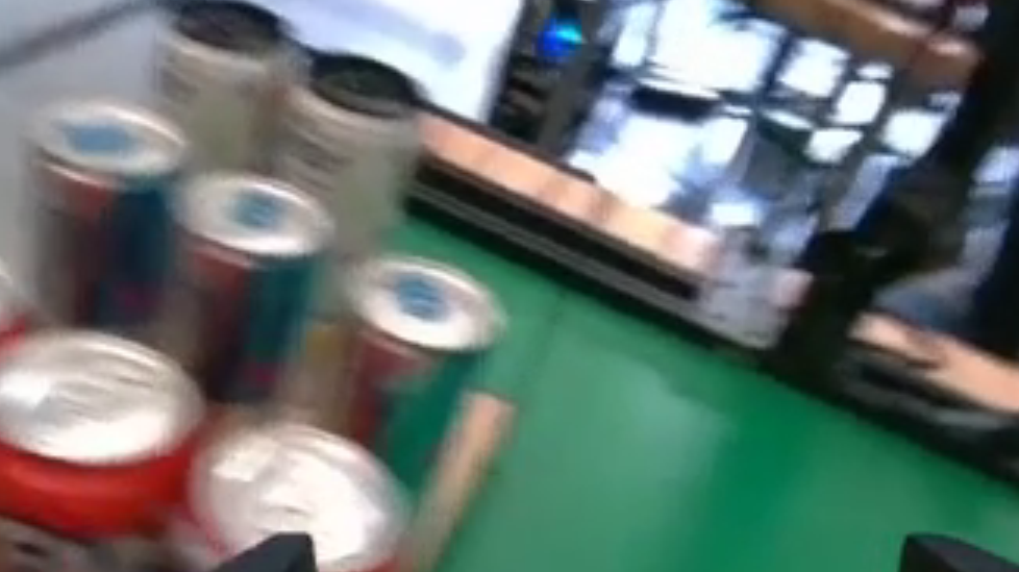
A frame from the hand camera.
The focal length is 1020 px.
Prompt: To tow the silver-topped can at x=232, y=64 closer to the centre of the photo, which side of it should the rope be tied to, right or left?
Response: right

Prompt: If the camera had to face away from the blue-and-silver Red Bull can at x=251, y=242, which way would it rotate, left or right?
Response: right

